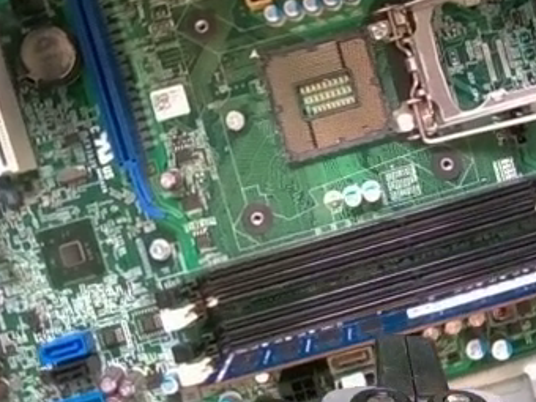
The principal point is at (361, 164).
**Question:** quick one: x, y, z of the ram from the camera in cm? axes x right, y forward, z up.
**Answer:** [1.1, 22.0, -5.5]

**Question:** Relative to the camera, where is the open CPU socket? Axes are x right, y forward, z up; units are cm.
**Answer:** [-1.5, 23.6, 2.6]

